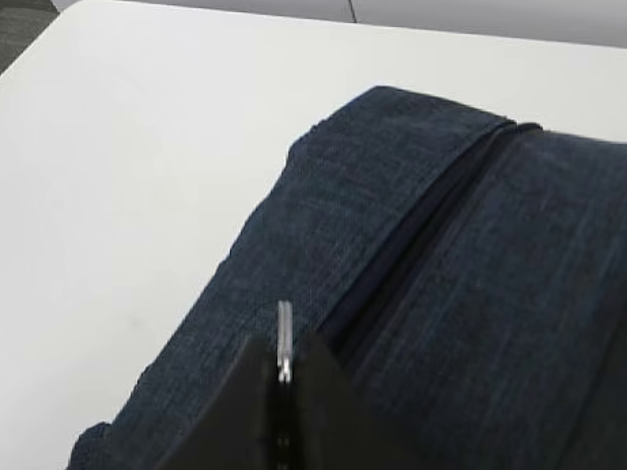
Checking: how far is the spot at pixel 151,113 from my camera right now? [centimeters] About 58.7 centimeters.
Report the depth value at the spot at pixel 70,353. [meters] Roughly 0.453 meters.
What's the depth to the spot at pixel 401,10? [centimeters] Somewhere near 58.0 centimeters.
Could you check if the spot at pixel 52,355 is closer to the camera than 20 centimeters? No
